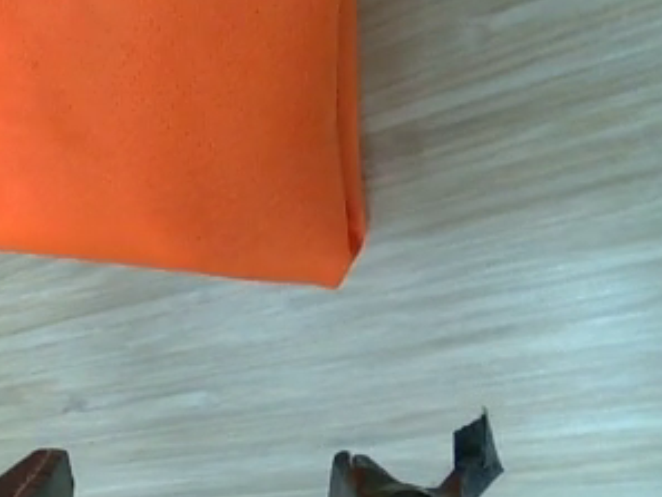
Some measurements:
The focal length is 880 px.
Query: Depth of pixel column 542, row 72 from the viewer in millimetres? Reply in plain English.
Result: I'd say 173 mm.
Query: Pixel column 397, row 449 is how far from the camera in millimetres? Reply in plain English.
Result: 218 mm, roughly.
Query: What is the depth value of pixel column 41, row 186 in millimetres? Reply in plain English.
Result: It's about 204 mm away.
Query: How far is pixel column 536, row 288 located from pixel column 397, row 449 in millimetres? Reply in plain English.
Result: Estimated: 56 mm.
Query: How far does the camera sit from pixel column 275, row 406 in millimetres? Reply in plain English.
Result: The camera is 223 mm from pixel column 275, row 406.
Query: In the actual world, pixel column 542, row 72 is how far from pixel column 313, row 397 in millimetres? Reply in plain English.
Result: Roughly 94 mm.
